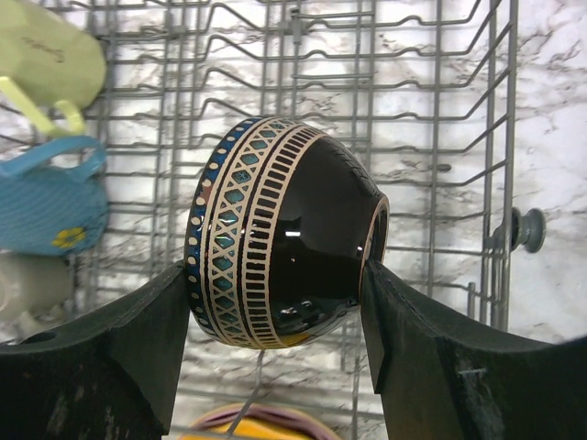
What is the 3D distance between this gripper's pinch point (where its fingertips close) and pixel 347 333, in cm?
19.6

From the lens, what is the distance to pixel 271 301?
4.97 inches

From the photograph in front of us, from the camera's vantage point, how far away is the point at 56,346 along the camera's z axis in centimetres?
6.8

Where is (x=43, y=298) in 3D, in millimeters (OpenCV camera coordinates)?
(-230, 69, 323)

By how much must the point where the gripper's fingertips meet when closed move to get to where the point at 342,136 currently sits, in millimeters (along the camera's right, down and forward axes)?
(49, -100, 185)

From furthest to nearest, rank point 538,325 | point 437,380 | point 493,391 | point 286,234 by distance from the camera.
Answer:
point 538,325
point 286,234
point 437,380
point 493,391

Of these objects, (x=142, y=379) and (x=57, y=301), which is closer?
(x=142, y=379)

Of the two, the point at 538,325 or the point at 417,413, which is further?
the point at 538,325

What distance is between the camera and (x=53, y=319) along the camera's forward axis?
0.334m

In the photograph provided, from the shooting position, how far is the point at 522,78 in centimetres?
31.6

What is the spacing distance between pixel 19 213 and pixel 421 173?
328mm

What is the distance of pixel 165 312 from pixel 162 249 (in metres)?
0.254

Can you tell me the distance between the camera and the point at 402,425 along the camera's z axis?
4.21 inches

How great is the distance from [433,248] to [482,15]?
0.711ft

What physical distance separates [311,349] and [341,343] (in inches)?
1.13

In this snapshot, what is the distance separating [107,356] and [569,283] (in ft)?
1.171

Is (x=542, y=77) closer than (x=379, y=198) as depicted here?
No

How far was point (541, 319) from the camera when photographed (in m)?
0.306

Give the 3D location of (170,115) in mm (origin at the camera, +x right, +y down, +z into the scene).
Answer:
(-125, -107, 354)

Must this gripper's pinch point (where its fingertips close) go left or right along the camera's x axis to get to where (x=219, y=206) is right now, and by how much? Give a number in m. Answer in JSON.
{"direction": "left", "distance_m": 0.021}

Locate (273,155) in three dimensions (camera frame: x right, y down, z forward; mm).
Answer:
(-8, -25, 132)

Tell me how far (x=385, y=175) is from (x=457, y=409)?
0.902 ft

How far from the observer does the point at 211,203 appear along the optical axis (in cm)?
12.6

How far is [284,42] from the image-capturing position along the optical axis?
13.55 inches

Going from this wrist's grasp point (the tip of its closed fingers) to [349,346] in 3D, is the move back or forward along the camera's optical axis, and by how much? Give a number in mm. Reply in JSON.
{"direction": "forward", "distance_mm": 175}

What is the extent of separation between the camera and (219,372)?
340mm

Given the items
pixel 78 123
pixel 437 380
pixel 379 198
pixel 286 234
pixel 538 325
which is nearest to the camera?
pixel 437 380
